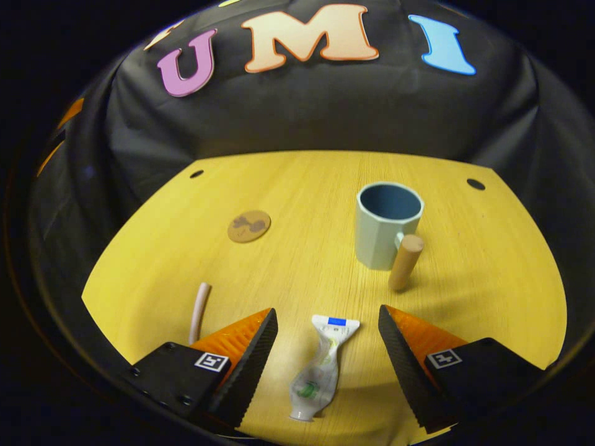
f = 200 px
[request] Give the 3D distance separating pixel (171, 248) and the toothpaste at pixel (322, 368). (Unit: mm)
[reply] 385
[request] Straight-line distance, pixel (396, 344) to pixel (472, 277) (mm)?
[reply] 227
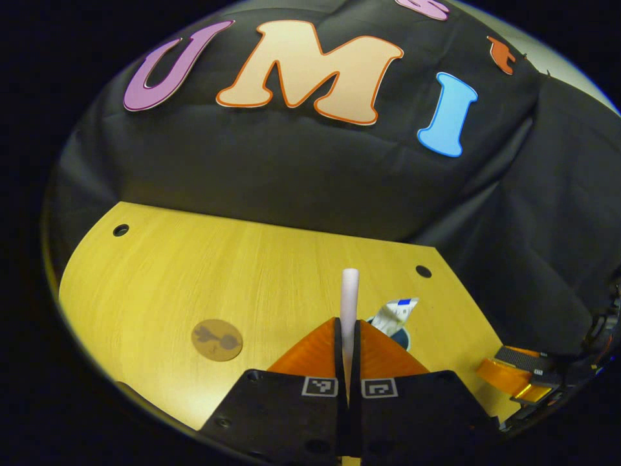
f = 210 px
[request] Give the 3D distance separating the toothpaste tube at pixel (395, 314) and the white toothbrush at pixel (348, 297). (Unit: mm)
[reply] 123
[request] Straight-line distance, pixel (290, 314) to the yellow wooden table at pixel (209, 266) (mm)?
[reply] 204
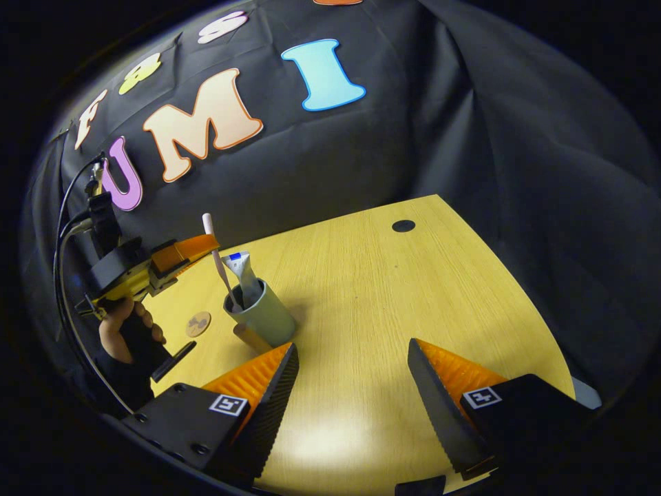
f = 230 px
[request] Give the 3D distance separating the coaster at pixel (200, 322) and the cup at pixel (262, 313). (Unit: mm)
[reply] 283
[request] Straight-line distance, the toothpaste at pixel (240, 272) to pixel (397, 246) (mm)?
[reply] 302
